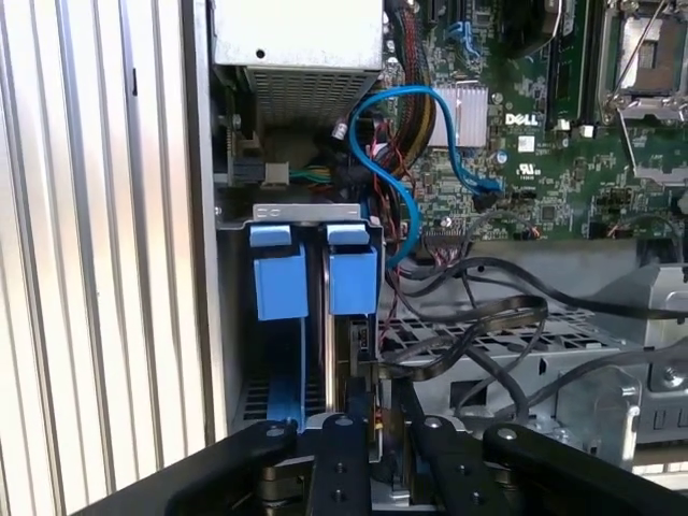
the spot at <479, 491> or the disk at <354, 274> nearer to camera
The spot at <479, 491>

the spot at <572, 412> or the spot at <608, 102> nearer to camera
The spot at <572, 412>

the spot at <137, 158> or the spot at <444, 456> nearer to camera
The spot at <444, 456>

the spot at <115, 160> or the spot at <403, 395> nearer to camera
The spot at <403, 395>

Let me check the distance from the spot at <572, 412> to the disk at <354, 274>. Use cm. Roughly is fine. Write numbers in words.
Eighteen centimetres

How far is the spot at <608, 102> located from the spot at <115, 160> (cm)? Roughly is fine. Write numbers in words.
Thirty-seven centimetres

